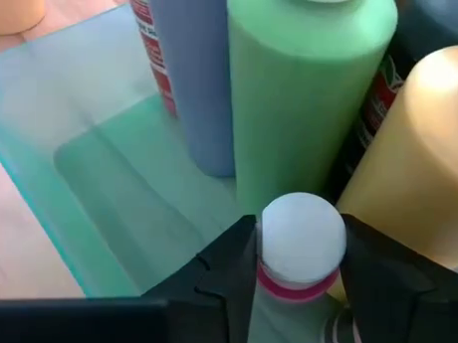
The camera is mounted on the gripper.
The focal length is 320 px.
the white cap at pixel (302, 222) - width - 24 mm
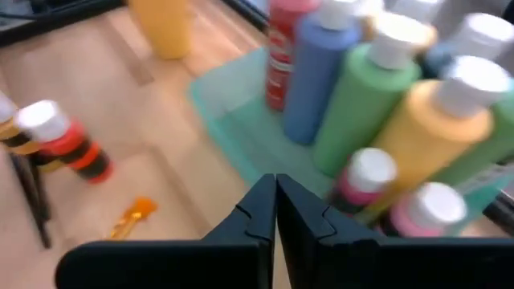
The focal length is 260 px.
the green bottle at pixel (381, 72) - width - 42 mm
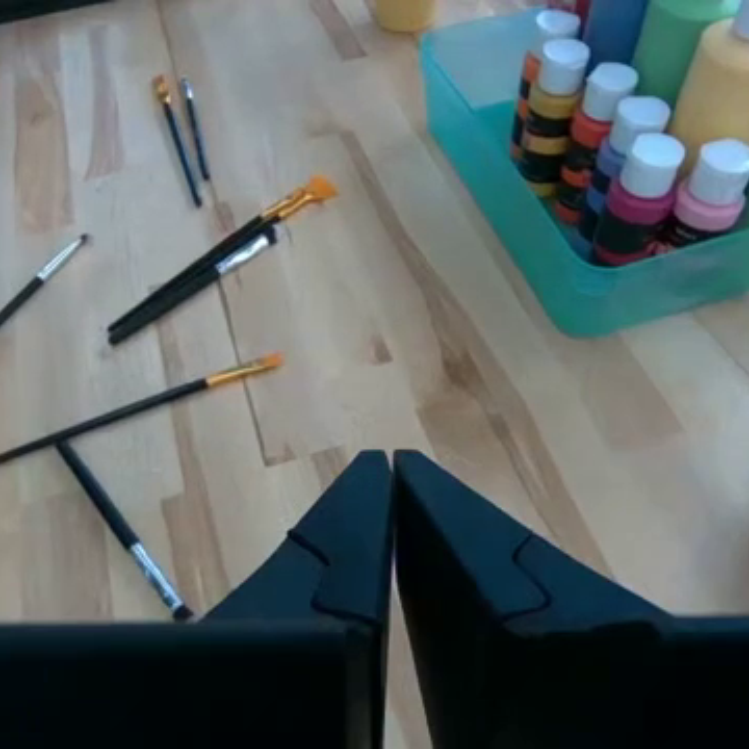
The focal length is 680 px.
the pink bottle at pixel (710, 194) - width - 32 mm
